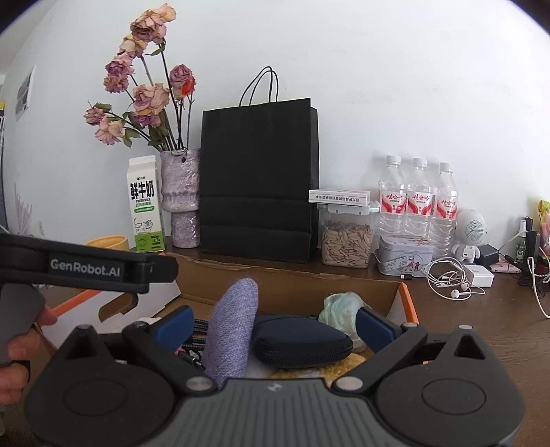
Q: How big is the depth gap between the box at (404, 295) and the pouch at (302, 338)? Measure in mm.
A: 67mm
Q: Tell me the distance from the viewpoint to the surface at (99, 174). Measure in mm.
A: 777mm
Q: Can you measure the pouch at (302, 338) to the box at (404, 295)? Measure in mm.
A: 131mm
